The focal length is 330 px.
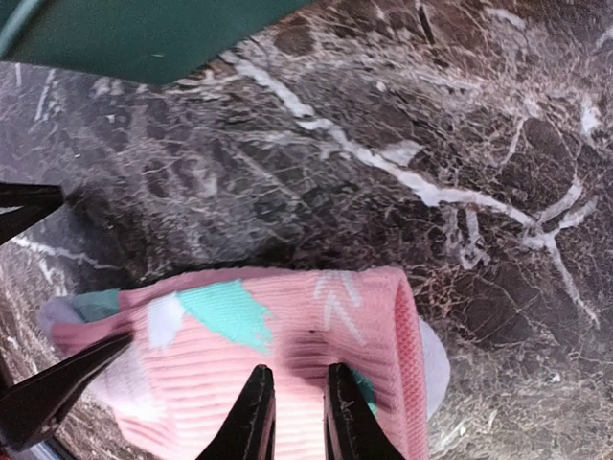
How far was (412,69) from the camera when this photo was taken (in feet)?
0.328

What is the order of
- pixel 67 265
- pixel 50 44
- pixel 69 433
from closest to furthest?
1. pixel 50 44
2. pixel 67 265
3. pixel 69 433

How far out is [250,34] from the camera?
111mm

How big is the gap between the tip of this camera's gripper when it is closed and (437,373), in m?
0.054

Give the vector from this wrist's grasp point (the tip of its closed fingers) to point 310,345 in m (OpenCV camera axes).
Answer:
(0.004, -0.014, 0.011)

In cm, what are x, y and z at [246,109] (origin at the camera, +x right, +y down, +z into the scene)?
(-2.0, -4.7, 12.1)

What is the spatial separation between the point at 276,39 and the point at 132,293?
0.131 m

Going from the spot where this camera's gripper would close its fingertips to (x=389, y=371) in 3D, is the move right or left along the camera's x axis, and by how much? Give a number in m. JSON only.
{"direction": "right", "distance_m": 0.025}

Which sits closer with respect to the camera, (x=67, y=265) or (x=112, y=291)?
(x=112, y=291)

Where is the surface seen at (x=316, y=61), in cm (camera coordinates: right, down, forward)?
(0.7, -6.2, 11.0)

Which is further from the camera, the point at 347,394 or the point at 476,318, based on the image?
the point at 476,318

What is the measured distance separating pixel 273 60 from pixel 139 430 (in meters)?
0.188

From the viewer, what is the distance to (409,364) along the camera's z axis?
8.4cm

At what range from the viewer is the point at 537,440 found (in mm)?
97

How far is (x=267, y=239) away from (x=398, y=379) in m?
0.069

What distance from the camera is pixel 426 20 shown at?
95mm

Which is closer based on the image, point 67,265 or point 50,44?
point 50,44

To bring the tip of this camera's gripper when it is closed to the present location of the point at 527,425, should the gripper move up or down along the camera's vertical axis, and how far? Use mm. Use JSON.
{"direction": "down", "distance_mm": 31}

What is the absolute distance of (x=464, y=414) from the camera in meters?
0.107

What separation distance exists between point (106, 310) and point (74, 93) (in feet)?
0.422

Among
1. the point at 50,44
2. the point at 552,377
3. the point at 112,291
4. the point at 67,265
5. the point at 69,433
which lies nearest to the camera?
the point at 50,44

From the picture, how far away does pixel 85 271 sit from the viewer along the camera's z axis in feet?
0.537

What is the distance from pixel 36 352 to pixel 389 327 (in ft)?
0.945

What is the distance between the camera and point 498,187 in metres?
0.096

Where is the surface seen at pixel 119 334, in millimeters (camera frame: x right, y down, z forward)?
(-87, 51, 138)

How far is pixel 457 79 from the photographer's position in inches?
3.76

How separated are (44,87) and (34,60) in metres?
0.153
